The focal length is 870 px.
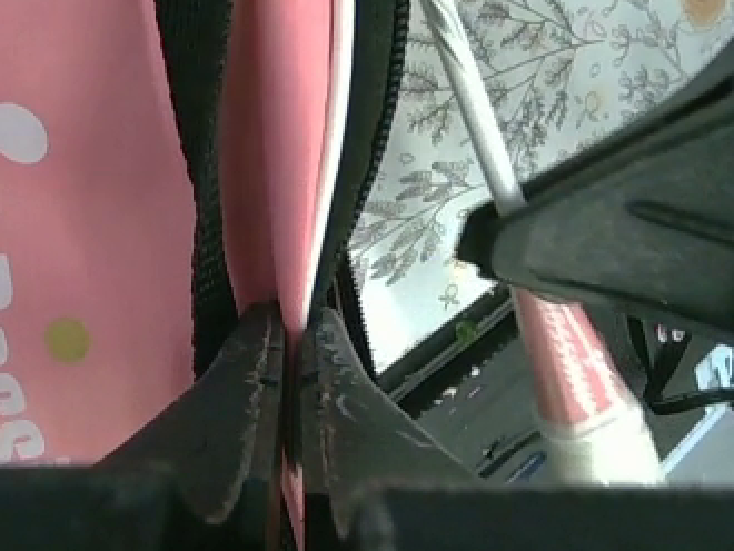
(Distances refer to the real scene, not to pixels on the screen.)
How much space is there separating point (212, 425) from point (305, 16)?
2.26 inches

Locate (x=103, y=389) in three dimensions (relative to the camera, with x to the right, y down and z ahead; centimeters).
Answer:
(-5.3, 2.3, 17.3)

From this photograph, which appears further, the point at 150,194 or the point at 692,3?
the point at 692,3

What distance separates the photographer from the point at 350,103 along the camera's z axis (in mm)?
122

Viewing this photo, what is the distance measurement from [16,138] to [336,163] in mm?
75

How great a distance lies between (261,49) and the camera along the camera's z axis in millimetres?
120

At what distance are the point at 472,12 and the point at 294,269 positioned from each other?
227mm

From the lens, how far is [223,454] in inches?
3.35

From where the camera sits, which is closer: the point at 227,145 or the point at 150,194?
the point at 227,145

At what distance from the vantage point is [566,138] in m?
0.368

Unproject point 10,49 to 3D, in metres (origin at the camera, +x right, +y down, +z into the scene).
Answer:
(-0.067, -0.042, 0.155)

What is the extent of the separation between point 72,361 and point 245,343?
0.067 meters

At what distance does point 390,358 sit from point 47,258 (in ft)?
0.582

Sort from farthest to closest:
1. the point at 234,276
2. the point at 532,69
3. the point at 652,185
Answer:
the point at 532,69 > the point at 652,185 > the point at 234,276

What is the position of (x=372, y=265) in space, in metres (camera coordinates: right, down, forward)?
(0.002, -0.004, 0.314)

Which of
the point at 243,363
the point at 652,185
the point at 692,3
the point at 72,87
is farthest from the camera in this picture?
the point at 692,3

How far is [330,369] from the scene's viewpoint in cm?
11.1

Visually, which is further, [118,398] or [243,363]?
[118,398]

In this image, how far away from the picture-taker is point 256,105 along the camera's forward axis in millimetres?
124

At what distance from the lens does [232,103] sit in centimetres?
12.7

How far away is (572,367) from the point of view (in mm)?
210

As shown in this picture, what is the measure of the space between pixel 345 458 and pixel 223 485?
1.4cm

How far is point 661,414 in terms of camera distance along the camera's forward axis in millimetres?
423
